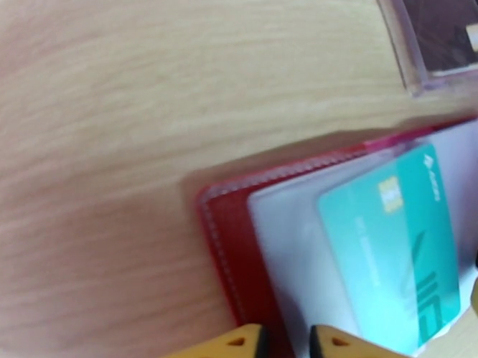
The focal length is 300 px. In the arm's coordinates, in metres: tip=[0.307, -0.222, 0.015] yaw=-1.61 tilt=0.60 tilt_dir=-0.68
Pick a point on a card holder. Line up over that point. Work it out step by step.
Card holder: at (225, 250)
Going straight down, the gripper lands at: (286, 330)
Error right in the picture ≈ -0.019 m
Error up in the picture ≈ 0.029 m
Picture right, in the arm's axes = (cos(yaw), sin(yaw)) = (cos(-1.61), sin(-1.61)) = (-0.039, -0.999)
Picture up, in the arm's axes = (-sin(yaw), cos(yaw)) = (0.999, -0.039)
Move = error right · picture right + error up · picture up = -0.019 · (-0.039, -0.999) + 0.029 · (0.999, -0.039) = (0.030, 0.018) m
Goal = tip + move = (0.307, -0.222) + (0.030, 0.018) = (0.337, -0.204) m
Length of the move = √(0.030² + 0.018²) = 0.035 m
Lined up to begin with (within 0.02 m)? 0.035 ≥ 0.02, so no
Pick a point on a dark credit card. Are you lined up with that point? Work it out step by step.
Dark credit card: at (469, 27)
Going straight down, the gripper lands at: (286, 330)
Error right in the picture ≈ 0.065 m
Error up in the picture ≈ 0.113 m
Picture right, in the arm's axes = (cos(yaw), sin(yaw)) = (cos(-1.61), sin(-1.61)) = (-0.039, -0.999)
Picture up, in the arm's axes = (-sin(yaw), cos(yaw)) = (0.999, -0.039)
Move = error right · picture right + error up · picture up = 0.065 · (-0.039, -0.999) + 0.113 · (0.999, -0.039) = (0.110, -0.069) m
Goal = tip + move = (0.307, -0.222) + (0.110, -0.069) = (0.417, -0.291) m
Length of the move = √(0.110² + (-0.069)²) = 0.130 m
Lined up (within 0.02 m)? 0.130 ≥ 0.02, so no
